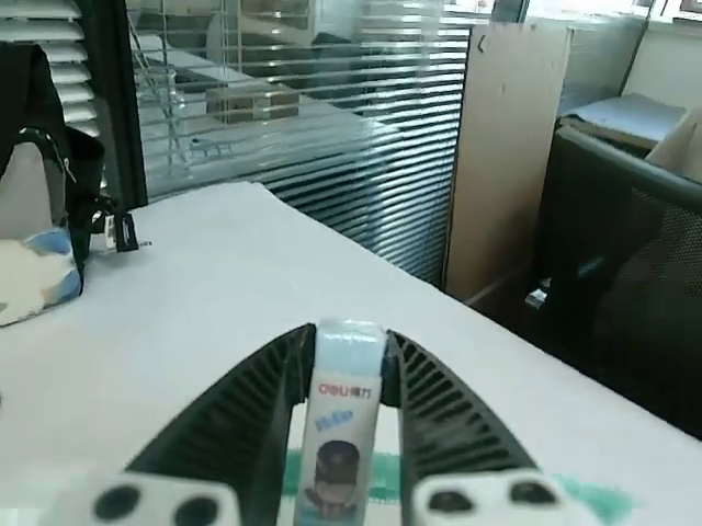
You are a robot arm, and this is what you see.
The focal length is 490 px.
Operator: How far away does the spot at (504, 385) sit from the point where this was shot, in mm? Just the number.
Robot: 435
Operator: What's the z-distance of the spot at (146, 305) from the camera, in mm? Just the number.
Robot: 479
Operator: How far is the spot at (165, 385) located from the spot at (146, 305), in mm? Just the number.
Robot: 109
